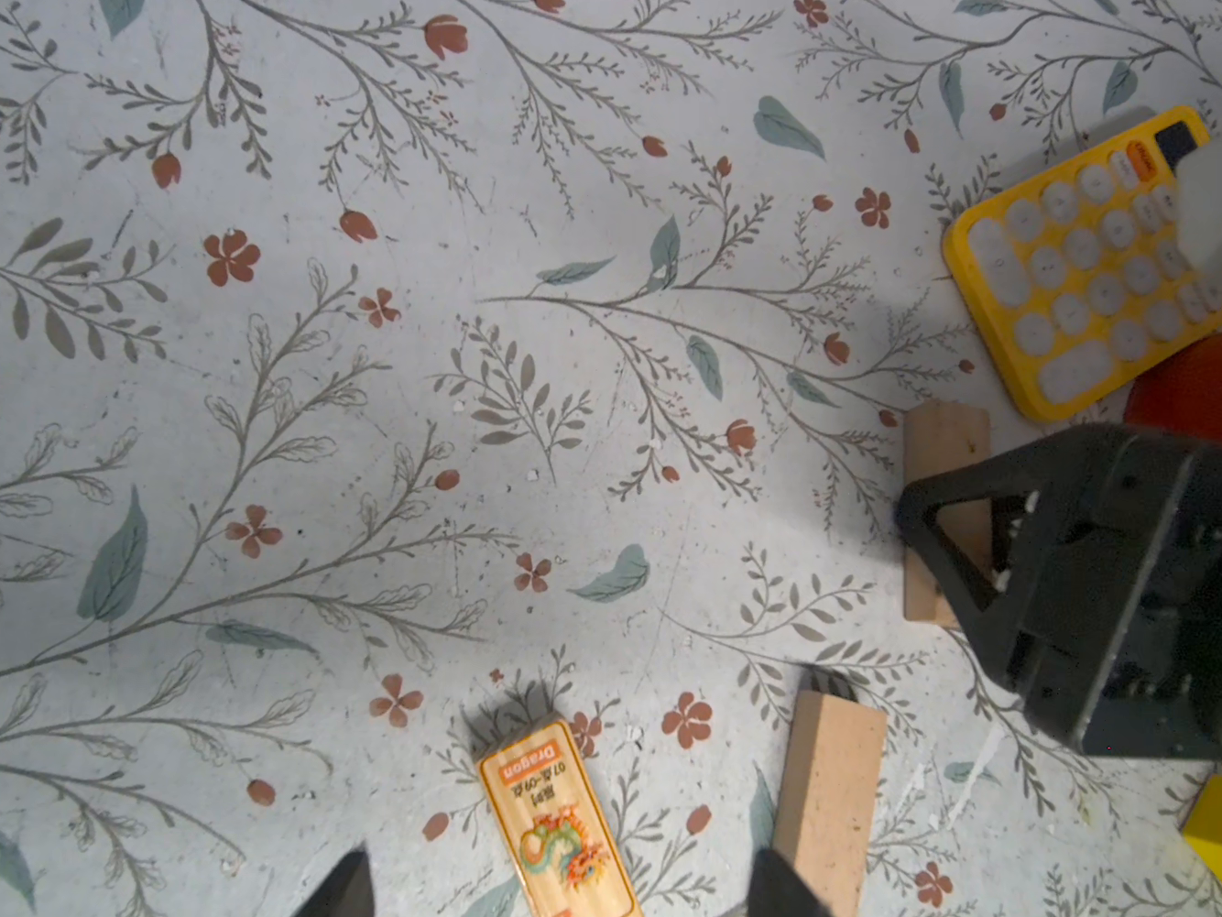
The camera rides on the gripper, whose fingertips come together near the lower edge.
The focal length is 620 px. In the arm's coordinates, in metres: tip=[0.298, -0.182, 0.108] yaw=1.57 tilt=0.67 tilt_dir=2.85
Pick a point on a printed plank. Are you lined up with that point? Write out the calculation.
Printed plank: pixel (540, 803)
Going straight down, the gripper lands at: (487, 781)
Error right in the image ~ 0.015 m
Error up in the image ~ -0.006 m
Image right, in the arm's axes = (cos(yaw), sin(yaw)) = (cos(1.57), sin(1.57)) = (0.001, 1.000)
Image up, in the arm's axes = (-sin(yaw), cos(yaw)) = (-1.000, 0.001)
Move = error right * image right + error up * image up = 0.015 * (0.001, 1.000) + (-0.006) * (-1.000, 0.001) = (0.006, 0.015) m
New position = tip + move = (0.298, -0.182) + (0.006, 0.015) = (0.304, -0.167) m
Length of the move = sqrt(0.006**2 + 0.015**2) = 0.016 m
Lined up (within 0.02 m)? 0.016 < 0.02, so yes
